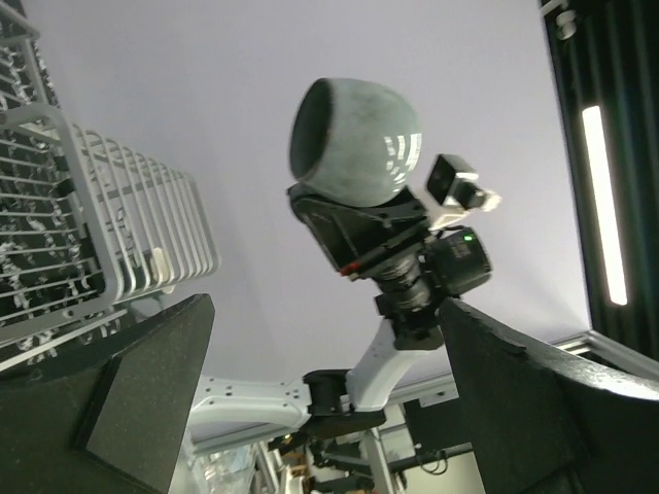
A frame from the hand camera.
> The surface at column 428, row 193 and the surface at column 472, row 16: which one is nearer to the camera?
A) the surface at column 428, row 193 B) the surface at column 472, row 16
A
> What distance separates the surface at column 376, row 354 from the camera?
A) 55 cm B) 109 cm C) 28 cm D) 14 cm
A
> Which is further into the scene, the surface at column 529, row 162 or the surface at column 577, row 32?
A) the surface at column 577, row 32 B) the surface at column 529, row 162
A
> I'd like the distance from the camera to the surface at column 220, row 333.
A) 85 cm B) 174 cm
A
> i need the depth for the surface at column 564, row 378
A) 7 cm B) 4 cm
A
